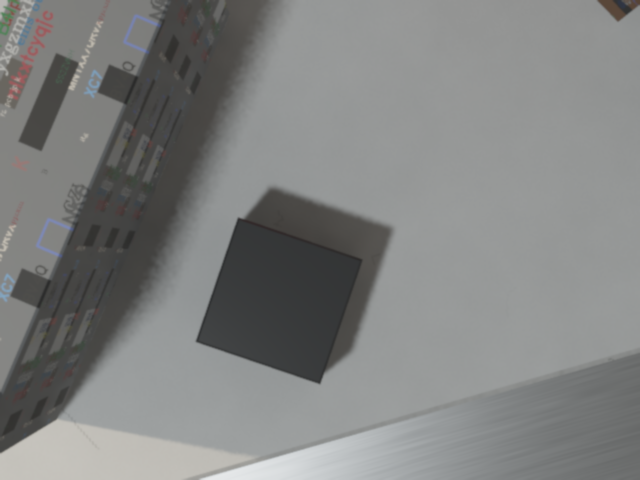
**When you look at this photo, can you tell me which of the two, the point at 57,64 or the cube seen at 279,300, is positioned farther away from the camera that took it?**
Looks like the cube seen at 279,300.

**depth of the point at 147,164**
About 70.0 cm.

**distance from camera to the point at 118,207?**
Maybe 66.7 cm.

